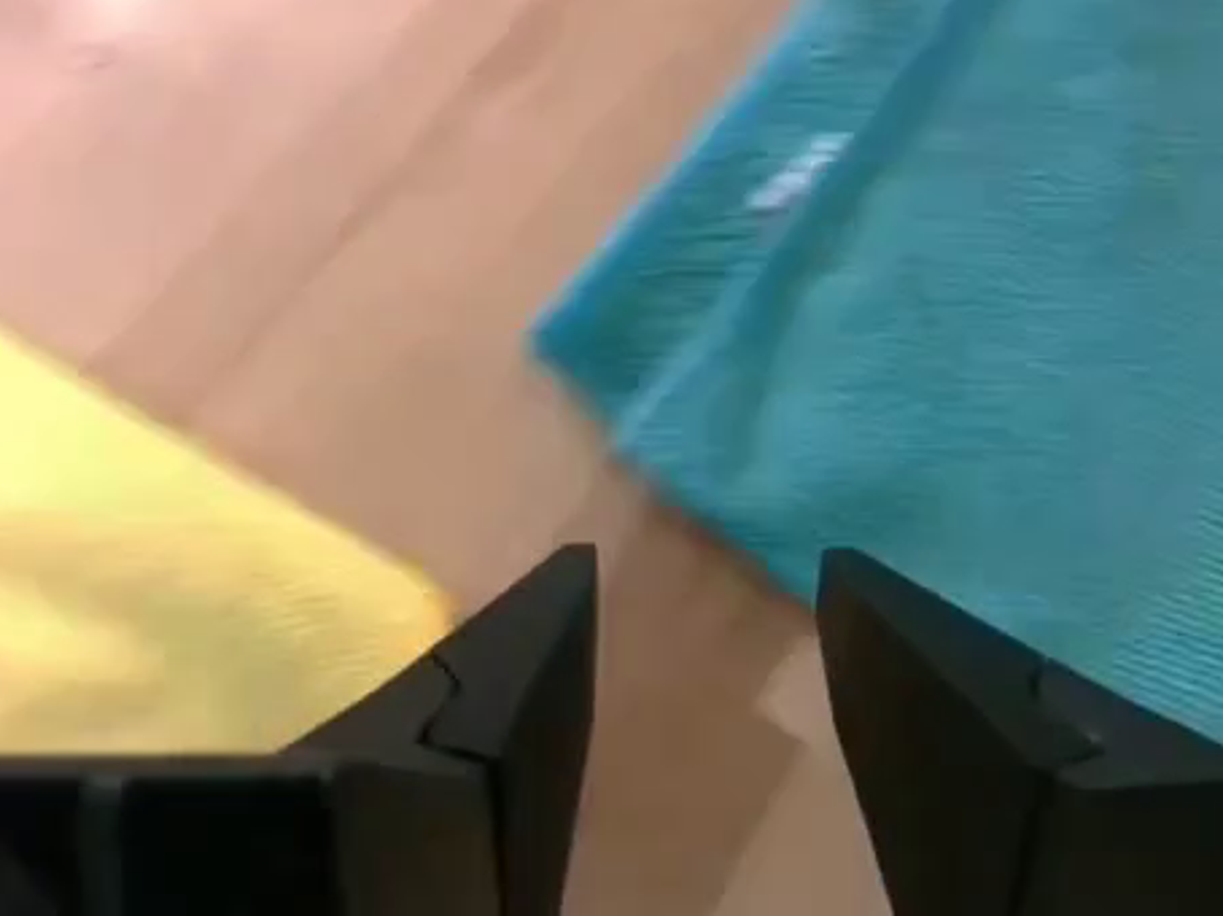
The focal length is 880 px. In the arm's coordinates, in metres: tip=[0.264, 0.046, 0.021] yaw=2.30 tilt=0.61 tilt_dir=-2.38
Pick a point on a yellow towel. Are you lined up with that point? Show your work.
Yellow towel: pixel (60, 594)
Spot straight below the gripper: (714, 611)
Gap right in the image ~ -0.105 m
Gap up in the image ~ 0.003 m
Image right, in the arm's axes = (cos(yaw), sin(yaw)) = (cos(2.30), sin(2.30)) = (-0.666, 0.746)
Image up, in the arm's axes = (-sin(yaw), cos(yaw)) = (-0.746, -0.666)
Move = gap right * image right + gap up * image up = -0.105 * (-0.666, 0.746) + 0.003 * (-0.746, -0.666) = (0.068, -0.080) m
Goal = tip + move = (0.264, 0.046) + (0.068, -0.080) = (0.332, -0.034) m
Distance to move = sqrt(0.068**2 + (-0.080)**2) = 0.105 m
Lined up (within 0.02 m)? 0.105 >= 0.02, so no
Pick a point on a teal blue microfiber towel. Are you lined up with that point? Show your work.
Teal blue microfiber towel: pixel (1030, 321)
Spot straight below the gripper: (714, 611)
Gap right in the image ~ 0.056 m
Gap up in the image ~ 0.049 m
Image right, in the arm's axes = (cos(yaw), sin(yaw)) = (cos(2.30), sin(2.30)) = (-0.666, 0.746)
Image up, in the arm's axes = (-sin(yaw), cos(yaw)) = (-0.746, -0.666)
Move = gap right * image right + gap up * image up = 0.056 * (-0.666, 0.746) + 0.049 * (-0.746, -0.666) = (-0.074, 0.009) m
Goal = tip + move = (0.264, 0.046) + (-0.074, 0.009) = (0.190, 0.055) m
Distance to move = sqrt((-0.074)**2 + 0.009**2) = 0.075 m
Lined up (within 0.02 m)? 0.075 >= 0.02, so no
